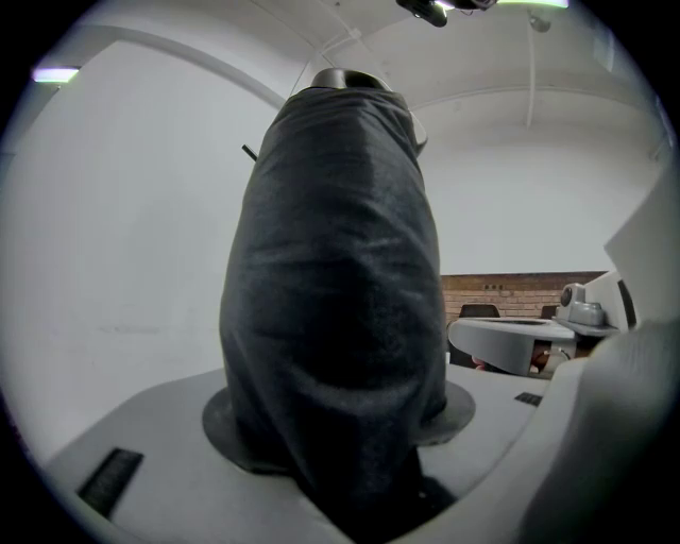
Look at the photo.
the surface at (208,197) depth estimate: 0.45 metres
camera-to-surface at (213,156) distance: 0.44 metres
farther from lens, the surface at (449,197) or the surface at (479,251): The surface at (449,197)
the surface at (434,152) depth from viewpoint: 1.55 metres
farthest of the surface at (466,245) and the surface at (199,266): The surface at (466,245)
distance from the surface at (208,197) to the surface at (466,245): 1.87 metres
